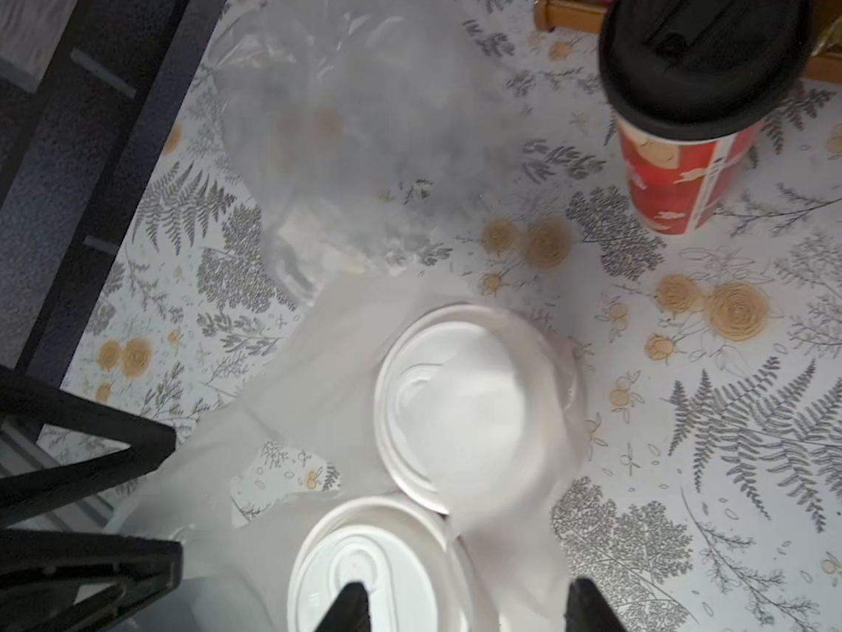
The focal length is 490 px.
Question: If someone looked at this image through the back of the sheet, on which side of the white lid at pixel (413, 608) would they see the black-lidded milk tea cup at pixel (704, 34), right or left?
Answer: left

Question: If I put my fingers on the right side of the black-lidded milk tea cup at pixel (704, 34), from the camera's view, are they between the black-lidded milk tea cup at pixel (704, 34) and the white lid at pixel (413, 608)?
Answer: no

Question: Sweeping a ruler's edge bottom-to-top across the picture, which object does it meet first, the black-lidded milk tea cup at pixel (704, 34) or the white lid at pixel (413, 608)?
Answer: the white lid

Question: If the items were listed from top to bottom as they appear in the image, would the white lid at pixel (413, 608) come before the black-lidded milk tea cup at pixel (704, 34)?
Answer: no

